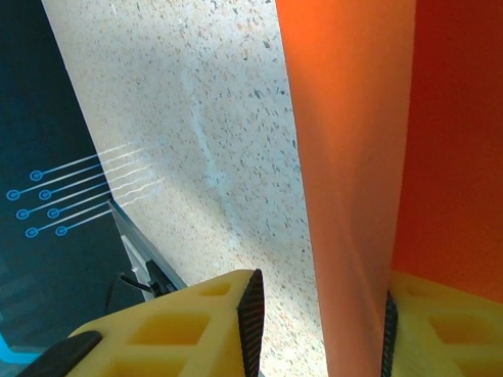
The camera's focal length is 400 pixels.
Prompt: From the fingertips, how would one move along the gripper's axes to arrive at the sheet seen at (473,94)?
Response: right by 4 centimeters, up by 4 centimeters, forward by 2 centimeters

